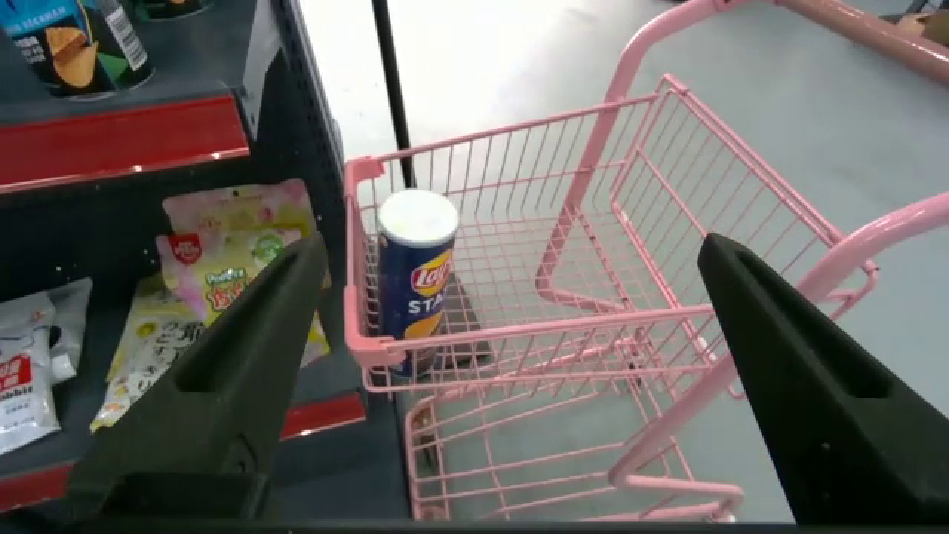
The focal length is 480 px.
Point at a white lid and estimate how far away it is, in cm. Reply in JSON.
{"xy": [417, 212], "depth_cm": 40.2}
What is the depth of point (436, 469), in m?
1.00
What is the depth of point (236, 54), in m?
0.36
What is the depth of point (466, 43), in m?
2.39
